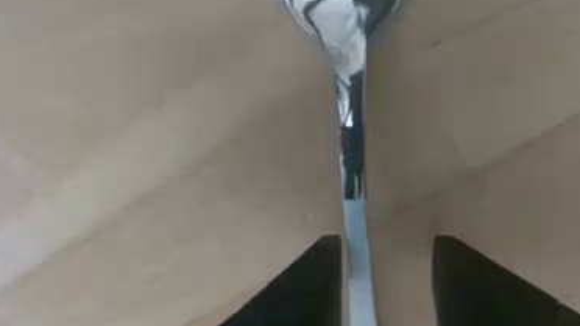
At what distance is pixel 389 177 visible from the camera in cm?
10.7

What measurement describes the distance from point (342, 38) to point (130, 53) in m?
0.046

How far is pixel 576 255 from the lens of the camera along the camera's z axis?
4.12 inches

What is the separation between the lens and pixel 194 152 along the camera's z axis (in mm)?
115

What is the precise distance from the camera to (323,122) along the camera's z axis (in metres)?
0.105

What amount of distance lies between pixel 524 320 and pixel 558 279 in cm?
5.4

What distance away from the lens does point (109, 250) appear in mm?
131

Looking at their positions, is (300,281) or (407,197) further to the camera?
(407,197)

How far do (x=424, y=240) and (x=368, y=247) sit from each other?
0.013 m

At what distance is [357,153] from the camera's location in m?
0.102

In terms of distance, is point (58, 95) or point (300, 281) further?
point (58, 95)

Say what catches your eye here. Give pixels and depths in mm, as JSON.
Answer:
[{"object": "fork", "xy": [345, 124], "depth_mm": 100}]

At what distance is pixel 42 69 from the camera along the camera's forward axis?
116mm

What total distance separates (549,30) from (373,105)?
3.6cm

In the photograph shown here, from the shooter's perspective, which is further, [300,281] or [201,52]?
[201,52]

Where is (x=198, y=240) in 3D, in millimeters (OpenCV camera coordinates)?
(-21, 19, 124)

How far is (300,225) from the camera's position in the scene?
116 millimetres

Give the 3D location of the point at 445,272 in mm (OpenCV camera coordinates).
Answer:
(27, 19, 86)
